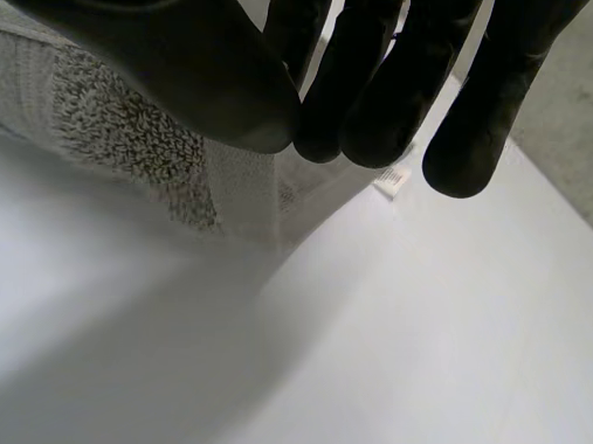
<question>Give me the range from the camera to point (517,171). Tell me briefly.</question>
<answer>I'd estimate 23.5 inches.</answer>
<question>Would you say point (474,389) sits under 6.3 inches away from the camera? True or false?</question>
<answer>False</answer>
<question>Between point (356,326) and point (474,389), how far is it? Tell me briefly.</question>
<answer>Roughly 4.0 inches.</answer>
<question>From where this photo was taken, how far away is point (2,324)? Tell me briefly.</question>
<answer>I'd estimate 7.3 inches.</answer>
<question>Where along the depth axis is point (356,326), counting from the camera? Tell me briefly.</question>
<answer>I'd estimate 10.9 inches.</answer>
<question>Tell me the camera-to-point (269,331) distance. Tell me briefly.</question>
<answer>9.6 inches, roughly.</answer>
